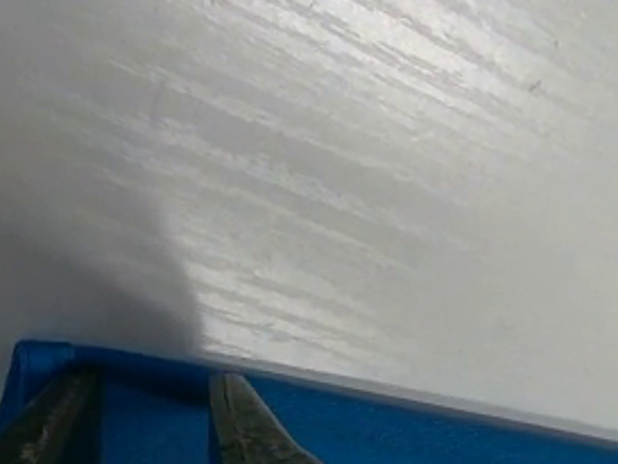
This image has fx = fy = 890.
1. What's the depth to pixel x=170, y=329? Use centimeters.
14.8
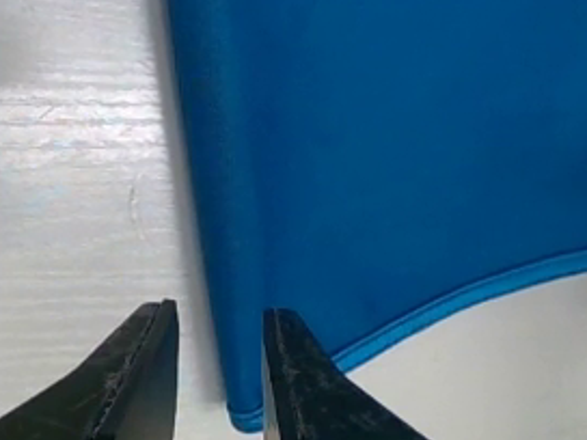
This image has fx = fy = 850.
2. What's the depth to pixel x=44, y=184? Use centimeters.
19.8
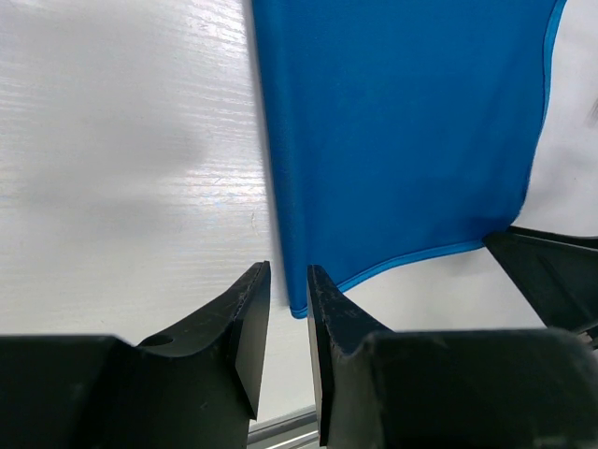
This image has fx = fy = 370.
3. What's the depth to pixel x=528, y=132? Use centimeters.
31.0
